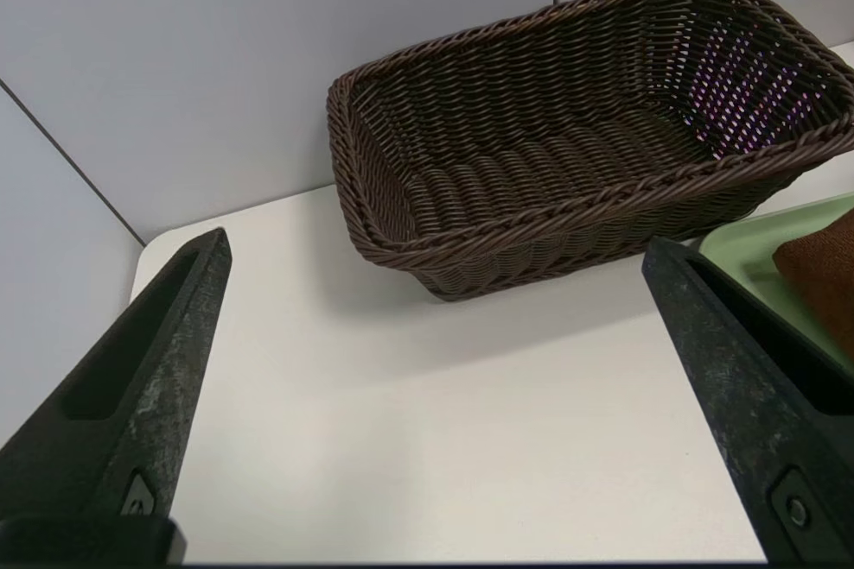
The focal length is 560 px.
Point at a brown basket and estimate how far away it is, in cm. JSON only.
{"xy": [575, 204], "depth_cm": 29.4}
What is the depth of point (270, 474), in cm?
35.0
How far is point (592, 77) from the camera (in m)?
0.438
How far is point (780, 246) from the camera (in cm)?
35.6
